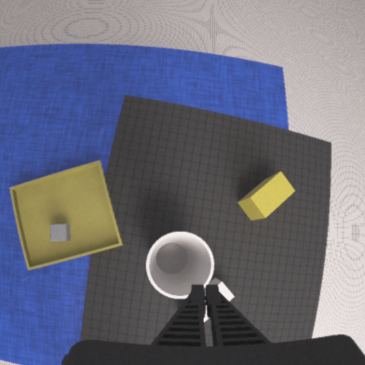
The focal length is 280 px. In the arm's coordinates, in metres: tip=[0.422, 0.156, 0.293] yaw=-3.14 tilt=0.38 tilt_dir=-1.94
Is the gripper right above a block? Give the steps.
Block: pixel (266, 196)
Spot straight below the gripper: (169, 258)
Gap right in the picture ≈ 0.127 m
Gap up in the picture ≈ 0.088 m
Picture right, in the arm's axes = (cos(yaw), sin(yaw)) = (cos(-3.14), sin(-3.14)) = (-1.000, -0.002)
Picture up, in the arm's axes = (-sin(yaw), cos(yaw)) = (0.002, -1.000)
Move = gap right × picture right + gap up × picture up = 0.127 × (-1.000, -0.002) + 0.088 × (0.002, -1.000) = (-0.127, -0.088) m
Target = tip + move = (0.422, 0.156) + (-0.127, -0.088) = (0.295, 0.068) m
Length of the move = √((-0.127)² + (-0.088)²) = 0.155 m
Lined up (within 0.02 m)? 0.155 ≥ 0.02, so no
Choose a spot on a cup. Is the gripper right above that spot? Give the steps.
Cup: pixel (179, 264)
Spot straight below the gripper: (169, 258)
Gap right in the picture ≈ 0.014 m
Gap up in the picture ≈ -0.007 m
Picture right, in the arm's axes = (cos(yaw), sin(yaw)) = (cos(-3.14), sin(-3.14)) = (-1.000, -0.002)
Picture up, in the arm's axes = (-sin(yaw), cos(yaw)) = (0.002, -1.000)
Move = gap right × picture right + gap up × picture up = 0.014 × (-1.000, -0.002) + (-0.007) × (0.002, -1.000) = (-0.014, 0.007) m
Target = tip + move = (0.422, 0.156) + (-0.014, 0.007) = (0.408, 0.163) m
Length of the move = √((-0.014)² + 0.007²) = 0.016 m
Lined up (within 0.02 m)? 0.016 < 0.02, so yes
